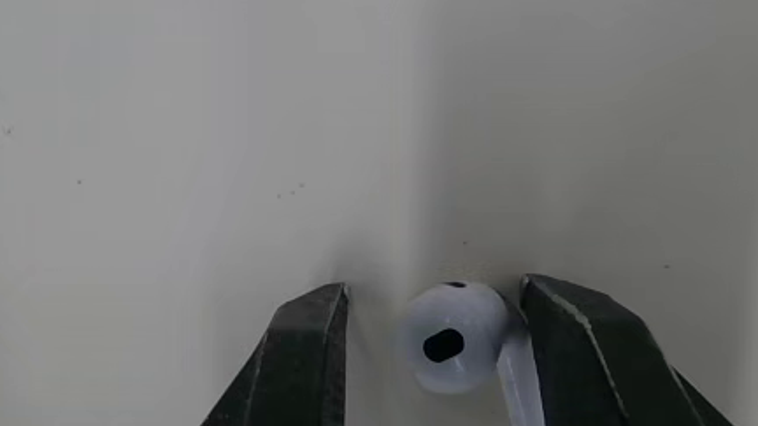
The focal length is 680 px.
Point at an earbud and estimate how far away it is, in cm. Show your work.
Location: (462, 335)
Edges: (466, 392), (514, 309)
Size in the image = sqrt((514 - 466)**2 + (392 - 309)**2) = 96 px
Real size ~ 1.4 cm
Distance from the camera = focal length * real size / size in the image = 680 * 1.4 / 96 = 9.9 cm
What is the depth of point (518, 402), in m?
0.101
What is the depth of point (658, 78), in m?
0.091
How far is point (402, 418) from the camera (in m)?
0.106
